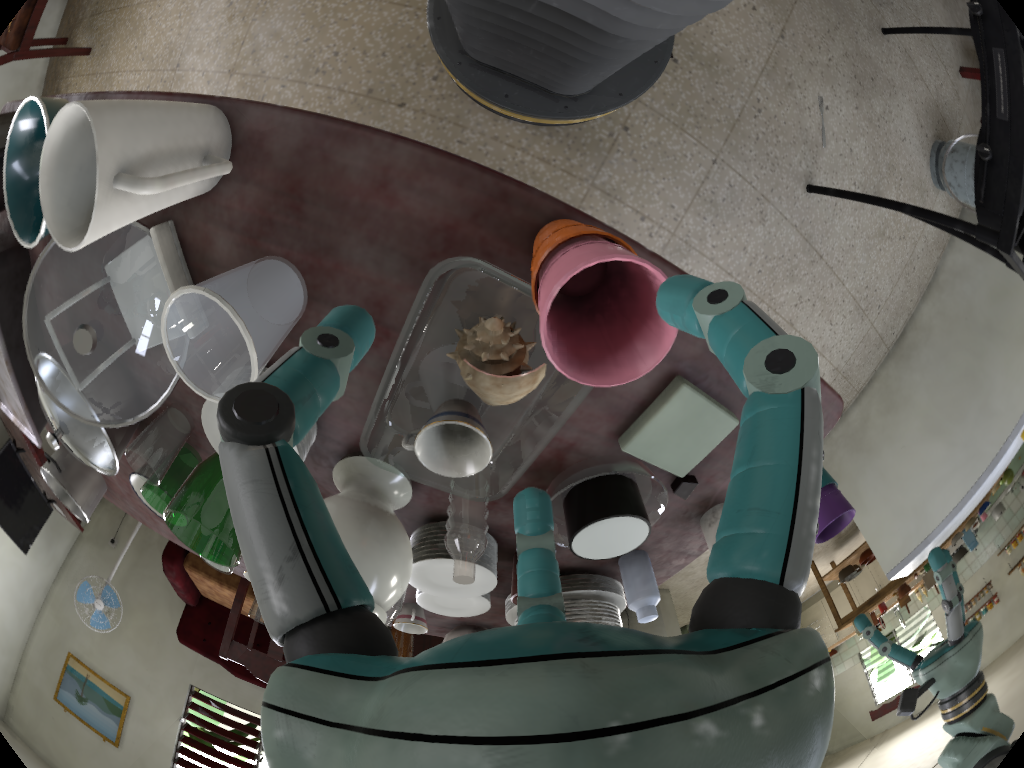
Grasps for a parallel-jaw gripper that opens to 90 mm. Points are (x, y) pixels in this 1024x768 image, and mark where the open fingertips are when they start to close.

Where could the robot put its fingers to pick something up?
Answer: [[414, 425], [497, 437]]

